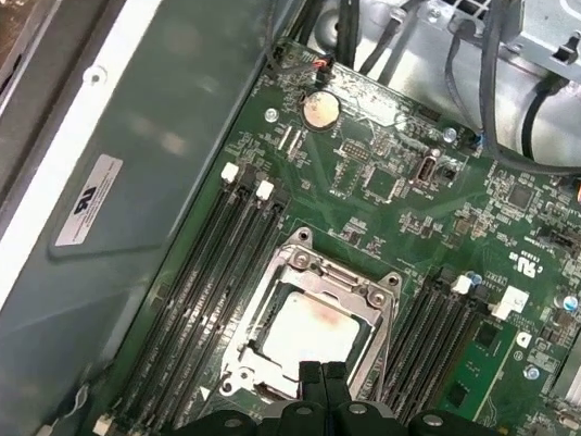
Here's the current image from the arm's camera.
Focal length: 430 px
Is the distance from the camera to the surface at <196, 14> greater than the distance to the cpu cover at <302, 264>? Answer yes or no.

no

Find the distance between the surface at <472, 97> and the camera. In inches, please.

10.0

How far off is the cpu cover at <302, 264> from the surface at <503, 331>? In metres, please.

0.106

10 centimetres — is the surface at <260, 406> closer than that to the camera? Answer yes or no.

no

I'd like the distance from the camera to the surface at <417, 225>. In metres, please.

0.240

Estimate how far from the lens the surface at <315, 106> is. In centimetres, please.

23.6

